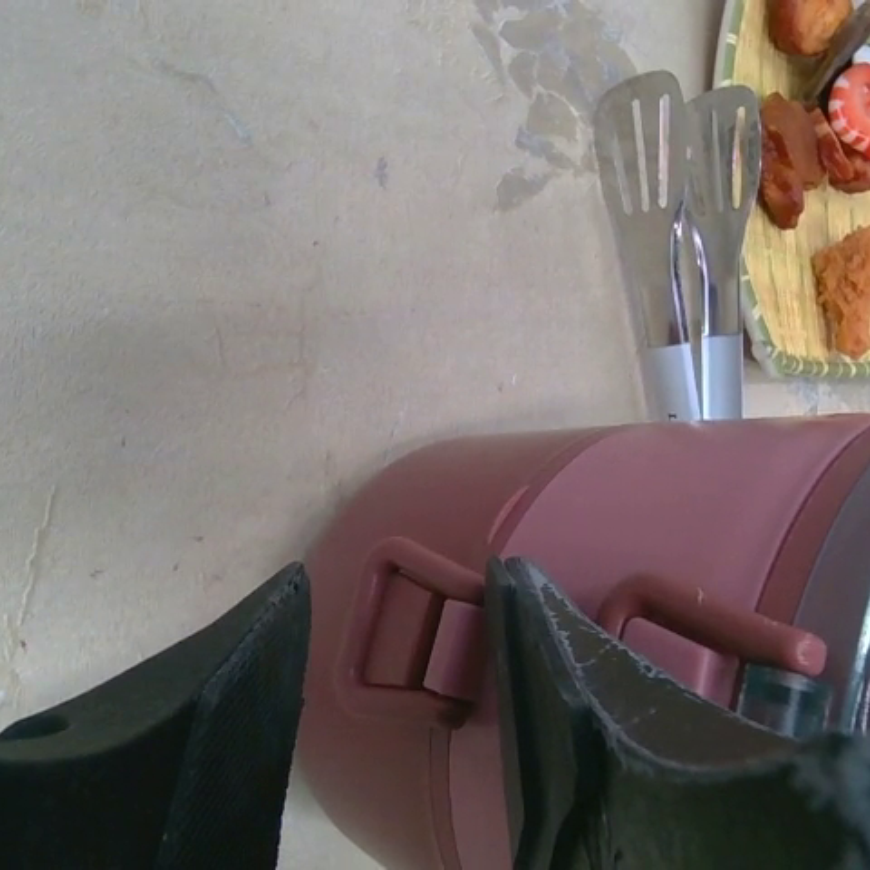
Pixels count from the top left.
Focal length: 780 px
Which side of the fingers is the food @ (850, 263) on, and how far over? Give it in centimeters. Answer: Probably 22.5 centimeters to the right.
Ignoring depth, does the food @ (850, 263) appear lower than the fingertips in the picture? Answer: No.
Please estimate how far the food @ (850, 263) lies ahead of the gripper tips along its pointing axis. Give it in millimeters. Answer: 272 millimeters ahead.
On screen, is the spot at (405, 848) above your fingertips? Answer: No.
